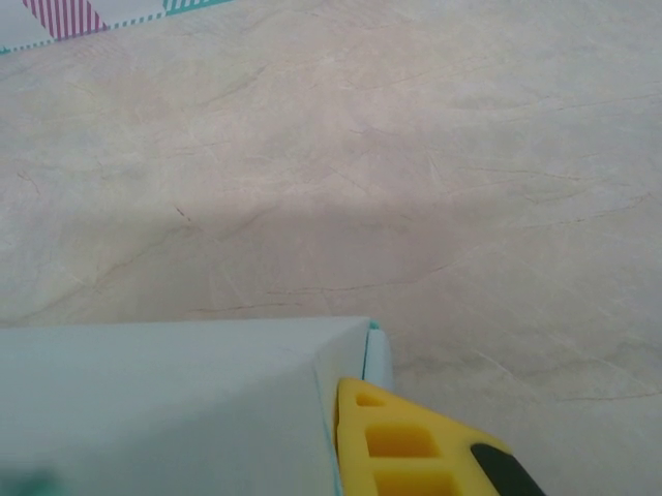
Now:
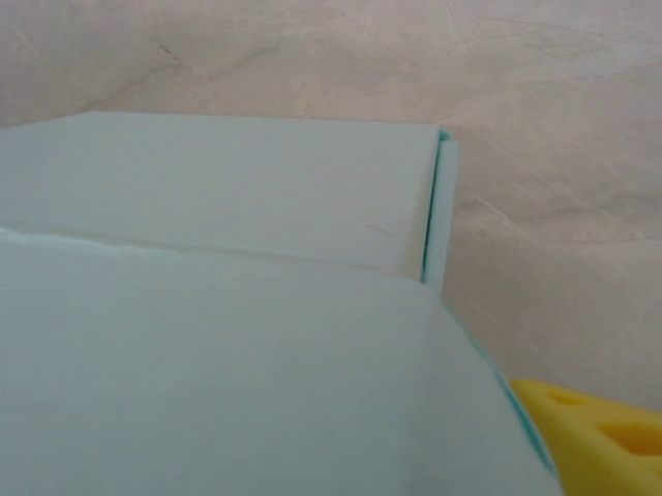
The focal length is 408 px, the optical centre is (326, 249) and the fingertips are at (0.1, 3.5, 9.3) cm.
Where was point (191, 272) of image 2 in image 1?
out of view
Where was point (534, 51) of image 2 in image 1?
[516, 198]
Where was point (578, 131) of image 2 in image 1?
[570, 277]
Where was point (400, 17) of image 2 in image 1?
[388, 171]
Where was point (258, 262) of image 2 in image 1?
out of view
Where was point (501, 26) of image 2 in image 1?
[481, 175]
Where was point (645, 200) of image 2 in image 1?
[650, 350]
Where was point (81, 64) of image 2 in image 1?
[107, 230]
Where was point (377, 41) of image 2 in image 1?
[368, 196]
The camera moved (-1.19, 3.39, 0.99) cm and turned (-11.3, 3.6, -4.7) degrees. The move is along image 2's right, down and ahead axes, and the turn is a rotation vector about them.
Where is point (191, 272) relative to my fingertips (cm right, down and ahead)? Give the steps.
Same point in image 1: out of view, so can't triangulate
Depth by eye ≈ 7.3 cm
Right of the camera = (x - centre x) × depth / focal length = (191 - 326) × 7.3 / 408 = -2.4 cm
Down from the camera = (y - centre y) × depth / focal length = (272 - 249) × 7.3 / 408 = 0.4 cm
Offset = (right, down, depth) - fingertips = (-2.4, 0.4, 7.3) - (0.1, 3.5, 9.3) = (-2.5, -3.1, -2.0) cm
Between the fingers? no
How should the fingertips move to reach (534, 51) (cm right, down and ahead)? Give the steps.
Same point in image 1: (516, 198)
Lens distortion: small
With the camera's turn undone = (516, 198) rotated by (11.3, -3.6, 4.7) degrees = (500, 131)
Disparity in y = 131 - 51 = 80 px
Pixels from centre = 131 - 249 = -118 px
Depth = (focal length × move down - pixels from centre × move ahead) / disparity = (408 × 3.39 - (-118) × 0.99) / 80 = (1383.12 - (-116.82)) / 80 = 1499.94 / 80 = 18.7 cm
Right of the camera ≈ 9.6 cm
Down from the camera ≈ -9.3 cm
Offset = (right, down, depth) - fingertips = (9.6, -9.3, 18.7) - (0.1, 3.5, 9.3) = (9.5, -12.8, 9.4) cm
Between the fingers? no
